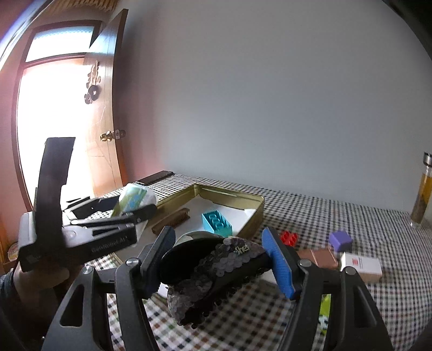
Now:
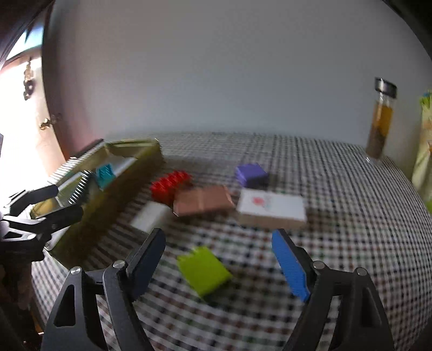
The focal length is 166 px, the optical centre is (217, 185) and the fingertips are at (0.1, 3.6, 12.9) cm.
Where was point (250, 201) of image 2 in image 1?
[351, 262]
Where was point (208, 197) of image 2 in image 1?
[319, 258]
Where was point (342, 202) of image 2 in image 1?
[396, 261]
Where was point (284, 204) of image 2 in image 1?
[370, 264]
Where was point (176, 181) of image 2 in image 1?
[293, 241]
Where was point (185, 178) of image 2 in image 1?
[296, 238]
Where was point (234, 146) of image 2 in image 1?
[318, 212]
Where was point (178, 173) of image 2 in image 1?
[288, 233]
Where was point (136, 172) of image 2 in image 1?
[251, 226]
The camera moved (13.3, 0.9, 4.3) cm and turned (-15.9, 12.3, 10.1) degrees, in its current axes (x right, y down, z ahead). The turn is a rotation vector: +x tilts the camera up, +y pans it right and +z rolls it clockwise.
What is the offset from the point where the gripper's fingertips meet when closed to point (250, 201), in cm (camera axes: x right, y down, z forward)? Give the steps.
Same point in image 1: (351, 262)
Lens distortion: too large to triangulate
Depth: about 18.4 cm
Right of the camera = (x - centre x) * depth / focal length = (250 - 217) * 18.4 / 166 = 3.7 cm
Down from the camera = (y - centre y) * depth / focal length = (201 - 185) * 18.4 / 166 = 1.8 cm
Offset = (right, down, depth) - fingertips = (3.7, 1.8, 18.4) - (0.1, 3.6, 12.9) = (3.6, -1.8, 5.5) cm
Is that point where the fingertips would close? no
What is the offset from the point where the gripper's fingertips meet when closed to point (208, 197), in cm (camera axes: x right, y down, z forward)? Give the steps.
Same point in image 1: (319, 258)
Lens distortion: too large to triangulate
Depth: about 20.8 cm
Right of the camera = (x - centre x) * depth / focal length = (208 - 217) * 20.8 / 166 = -1.1 cm
Down from the camera = (y - centre y) * depth / focal length = (197 - 185) * 20.8 / 166 = 1.5 cm
Offset = (right, down, depth) - fingertips = (-1.1, 1.5, 20.8) - (0.1, 3.6, 12.9) = (-1.2, -2.1, 7.9) cm
Is that point where the fingertips would close? no
